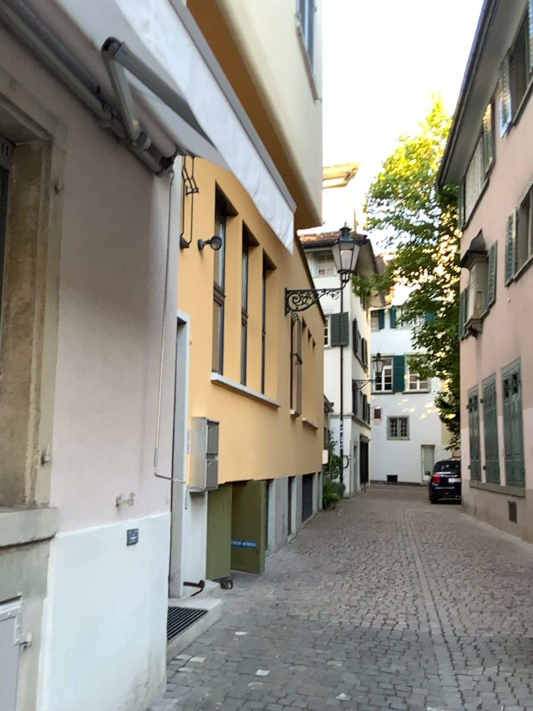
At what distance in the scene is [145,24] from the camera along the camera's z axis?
177cm

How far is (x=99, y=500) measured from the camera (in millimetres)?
3318

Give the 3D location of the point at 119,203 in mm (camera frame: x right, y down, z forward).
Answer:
(-749, -771, 3635)

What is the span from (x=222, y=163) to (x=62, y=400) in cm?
121

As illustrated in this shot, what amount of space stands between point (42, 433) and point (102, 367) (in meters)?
0.57

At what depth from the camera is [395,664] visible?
184 inches

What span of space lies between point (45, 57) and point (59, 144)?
337 mm

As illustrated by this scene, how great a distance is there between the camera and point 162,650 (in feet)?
13.5

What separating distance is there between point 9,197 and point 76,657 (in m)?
1.99

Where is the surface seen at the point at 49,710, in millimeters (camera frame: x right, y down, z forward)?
(-866, 1416, 2810)

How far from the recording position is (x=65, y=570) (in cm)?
296

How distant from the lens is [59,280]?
2990 millimetres

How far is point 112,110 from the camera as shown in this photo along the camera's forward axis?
3.35 metres

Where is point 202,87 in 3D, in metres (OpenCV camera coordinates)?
(-0.21, -0.86, 2.30)

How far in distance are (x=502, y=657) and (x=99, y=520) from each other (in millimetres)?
3161

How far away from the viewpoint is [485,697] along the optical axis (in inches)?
161

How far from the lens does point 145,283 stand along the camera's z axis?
3.91 metres
